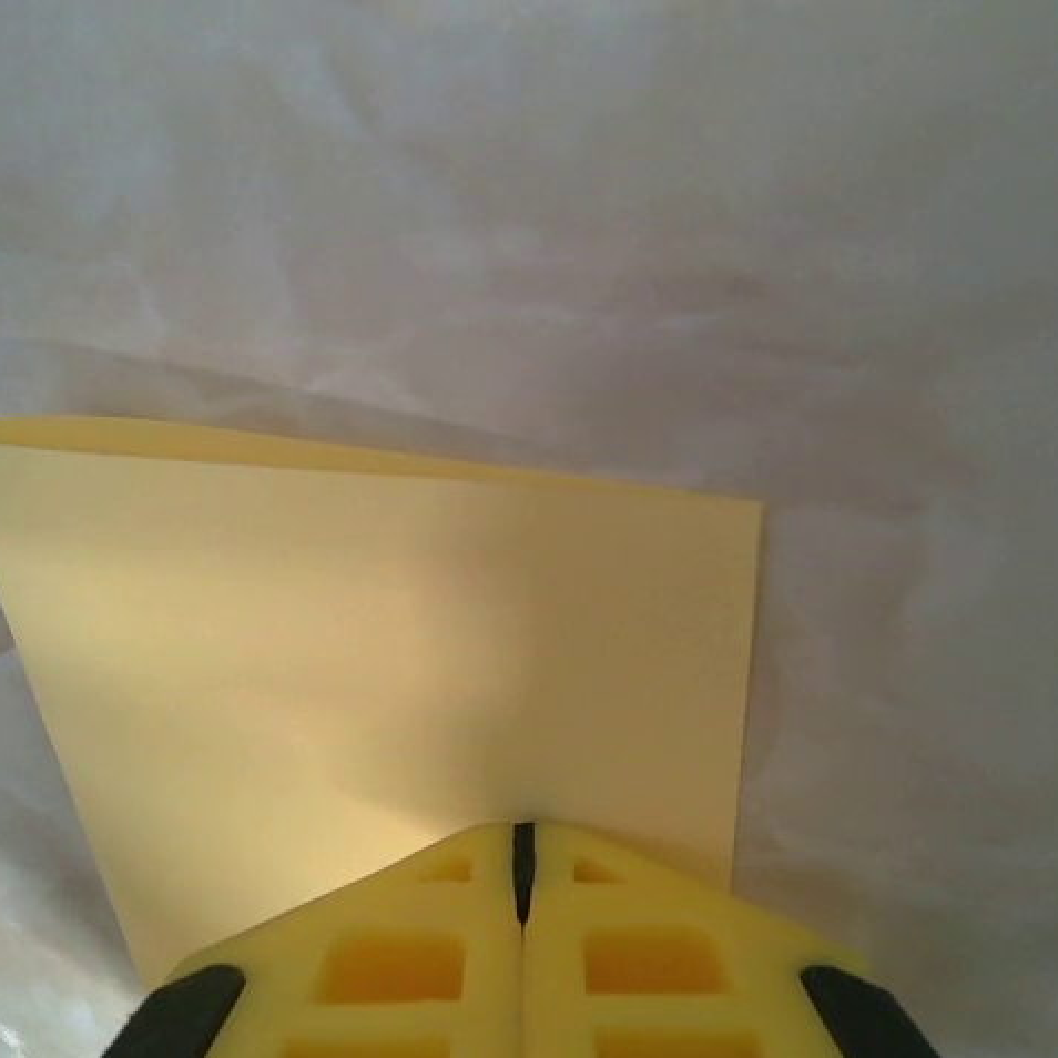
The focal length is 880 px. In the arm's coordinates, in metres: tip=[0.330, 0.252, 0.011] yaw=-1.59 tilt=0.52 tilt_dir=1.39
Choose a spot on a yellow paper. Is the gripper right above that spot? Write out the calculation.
Yellow paper: at (311, 659)
Where the gripper would land: (534, 862)
Offset right in the image ≈ -0.025 m
Offset up in the image ≈ 0.021 m
Image right, in the arm's axes = (cos(yaw), sin(yaw)) = (cos(-1.59), sin(-1.59)) = (-0.019, -1.000)
Image up, in the arm's axes = (-sin(yaw), cos(yaw)) = (1.000, -0.019)
Move = offset right * image right + offset up * image up = -0.025 * (-0.019, -1.000) + 0.021 * (1.000, -0.019) = (0.021, 0.025) m
New position = tip + move = (0.330, 0.252) + (0.021, 0.025) = (0.351, 0.277) m
Length of the move = sqrt(0.021^2 + 0.025^2) = 0.033 m
Lined up (within 0.02 m)? 0.033 >= 0.02, so no
